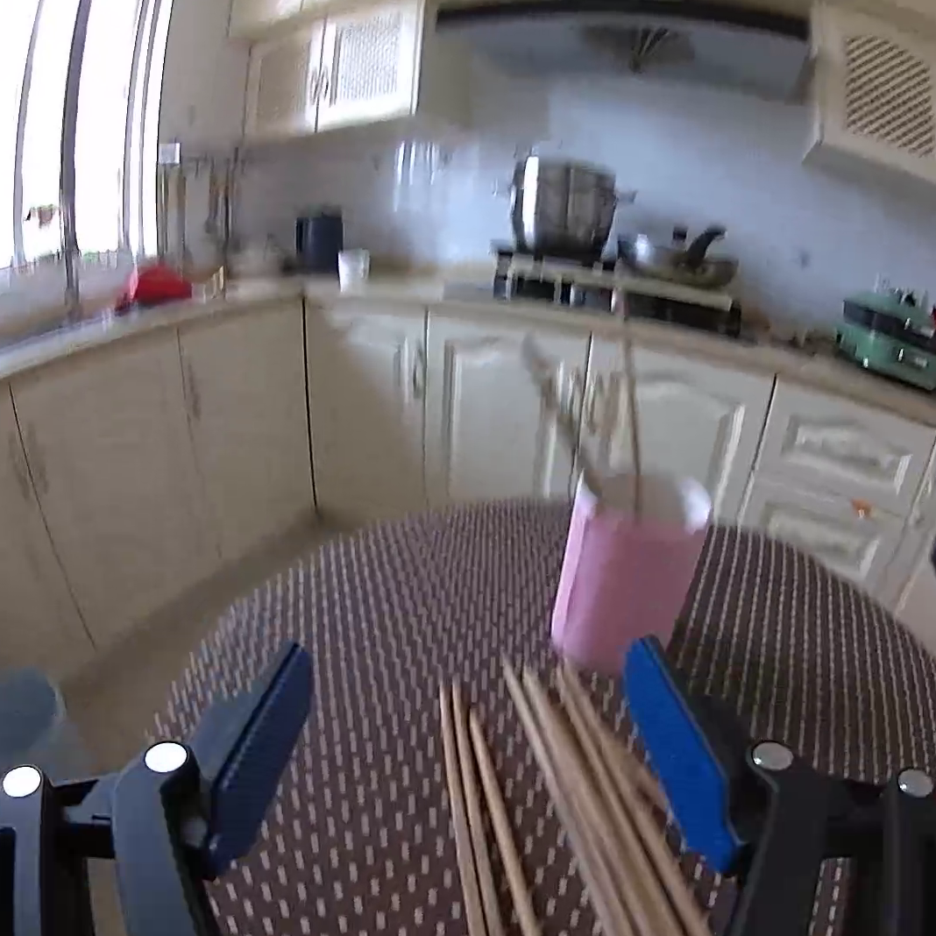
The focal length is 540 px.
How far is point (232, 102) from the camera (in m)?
1.482
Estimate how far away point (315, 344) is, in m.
1.605
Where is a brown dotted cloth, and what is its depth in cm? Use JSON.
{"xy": [342, 921], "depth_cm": 20.2}
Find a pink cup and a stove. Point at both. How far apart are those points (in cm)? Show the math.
Pink cup: at (625, 581), depth ≈ 32.0 cm
Stove: at (522, 276), depth ≈ 139.6 cm
Offset across the image ≈ 68.8 cm
Depth offset = 139.6 - 32.0 = 107.6 cm
Distance = sqrt(offset across the image^2 + depth offset^2) = sqrt(68.8^2 + 107.6^2) = 127.7 cm
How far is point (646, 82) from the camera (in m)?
1.259
